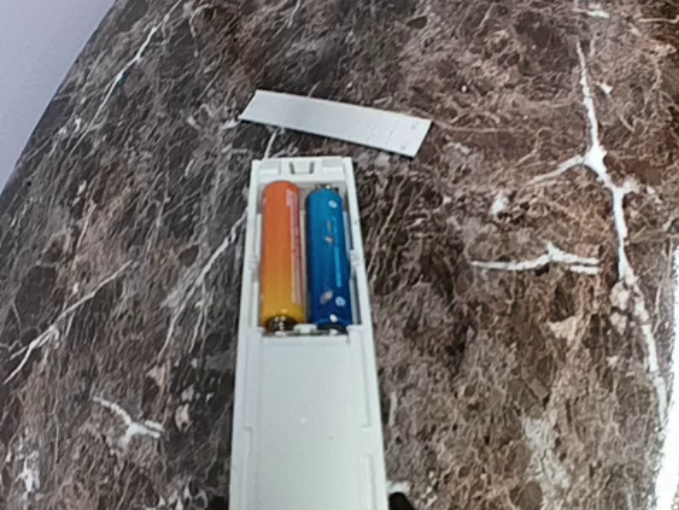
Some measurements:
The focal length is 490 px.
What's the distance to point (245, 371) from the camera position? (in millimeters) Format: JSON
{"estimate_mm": 96}
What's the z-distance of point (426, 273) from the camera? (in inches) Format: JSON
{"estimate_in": 10.4}
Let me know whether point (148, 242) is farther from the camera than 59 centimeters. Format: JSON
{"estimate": false}
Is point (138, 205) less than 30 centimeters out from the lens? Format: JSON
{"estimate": false}
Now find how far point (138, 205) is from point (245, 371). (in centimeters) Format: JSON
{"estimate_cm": 31.5}
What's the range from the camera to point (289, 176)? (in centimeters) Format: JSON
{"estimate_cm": 13.5}
